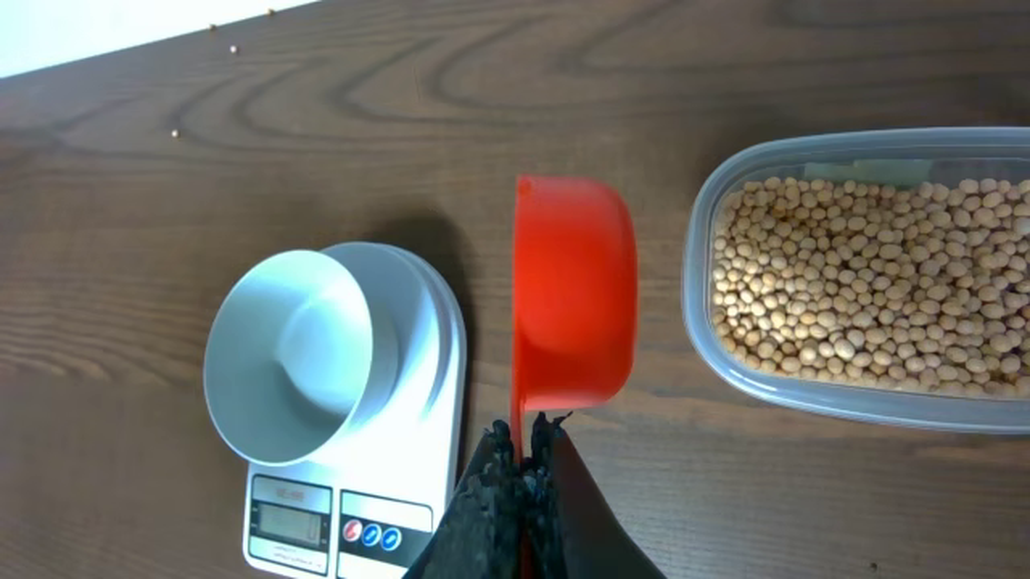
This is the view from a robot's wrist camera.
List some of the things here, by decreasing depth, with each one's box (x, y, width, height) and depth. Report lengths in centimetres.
1. white plastic bowl: [204, 251, 194, 215]; 34.0 cm
2. white kitchen scale: [243, 243, 224, 336]; 32.1 cm
3. clear plastic container: [682, 127, 348, 307]; 22.1 cm

